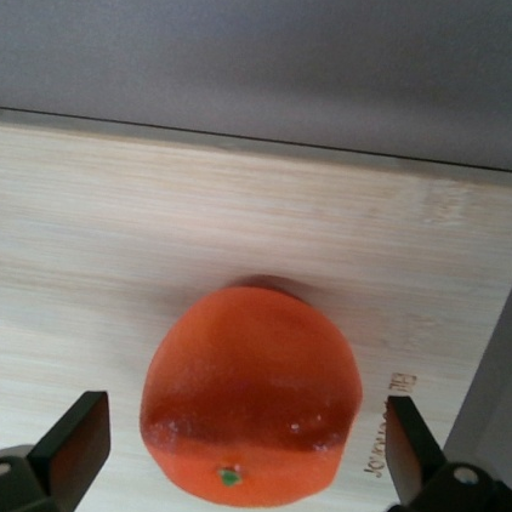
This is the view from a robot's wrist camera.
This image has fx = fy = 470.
dist the wooden cutting board located at (68, 238) to the orange located at (250, 397): 0.093 m
closer to camera (the orange vs the wooden cutting board): The orange
the orange_width: 0.067 m
